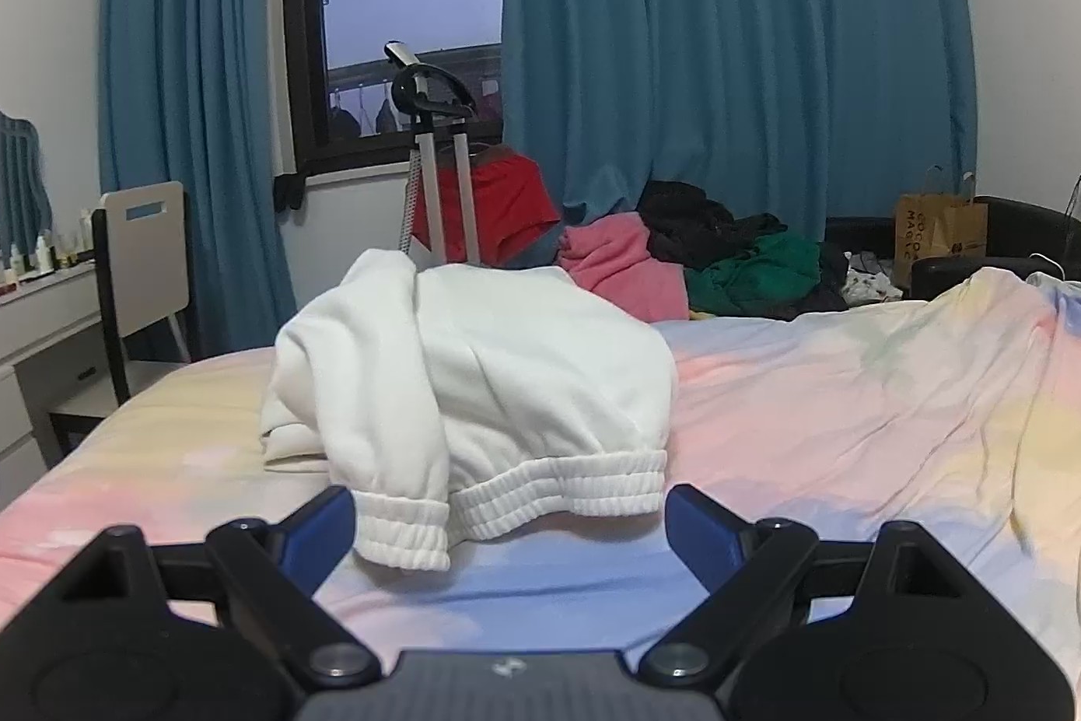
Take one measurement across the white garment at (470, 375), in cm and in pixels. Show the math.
True span ≈ 18.2 cm
Opposite edges: (454, 544), (481, 269)
Span in the image = √((481 - 454)² + (544 - 269)²) = 276 px
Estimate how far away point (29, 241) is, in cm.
143.9
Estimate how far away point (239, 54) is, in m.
1.619
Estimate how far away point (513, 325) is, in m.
0.354
